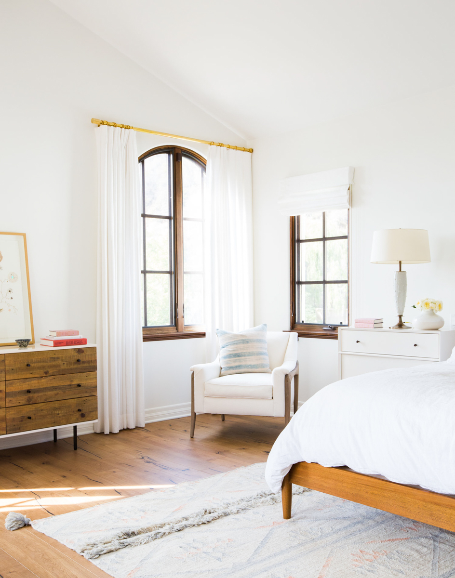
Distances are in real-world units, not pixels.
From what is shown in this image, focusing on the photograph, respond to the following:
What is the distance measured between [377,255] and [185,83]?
7.54 feet

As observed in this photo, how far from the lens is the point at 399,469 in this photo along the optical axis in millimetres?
2006

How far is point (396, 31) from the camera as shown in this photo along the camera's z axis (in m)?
3.46

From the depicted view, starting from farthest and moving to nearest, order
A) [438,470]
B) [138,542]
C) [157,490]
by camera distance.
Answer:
[157,490]
[138,542]
[438,470]

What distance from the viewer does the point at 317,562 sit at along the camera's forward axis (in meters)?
2.12

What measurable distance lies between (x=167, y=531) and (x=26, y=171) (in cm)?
278

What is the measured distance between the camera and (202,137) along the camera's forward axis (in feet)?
16.7

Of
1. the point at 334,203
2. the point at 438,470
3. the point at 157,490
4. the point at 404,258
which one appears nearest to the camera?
the point at 438,470

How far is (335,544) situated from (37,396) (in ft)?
7.19

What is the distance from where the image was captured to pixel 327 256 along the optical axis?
483 centimetres

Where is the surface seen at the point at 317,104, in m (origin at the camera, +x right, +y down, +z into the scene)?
(0.75, -1.53, 4.49)

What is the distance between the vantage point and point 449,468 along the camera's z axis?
1861 millimetres

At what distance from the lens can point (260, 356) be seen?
431cm

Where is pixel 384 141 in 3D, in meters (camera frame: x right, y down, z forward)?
(1.24, -1.16, 4.30)

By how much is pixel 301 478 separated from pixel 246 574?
19.7 inches

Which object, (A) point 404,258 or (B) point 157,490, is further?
(A) point 404,258

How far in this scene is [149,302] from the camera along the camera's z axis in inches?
190

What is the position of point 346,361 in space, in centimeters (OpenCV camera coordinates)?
(91, 55, 415)

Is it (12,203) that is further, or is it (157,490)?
(12,203)

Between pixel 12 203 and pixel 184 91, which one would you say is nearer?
pixel 12 203

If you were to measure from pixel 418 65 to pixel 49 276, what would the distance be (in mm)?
3035

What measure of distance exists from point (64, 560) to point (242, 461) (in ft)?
4.88

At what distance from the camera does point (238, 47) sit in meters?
4.02
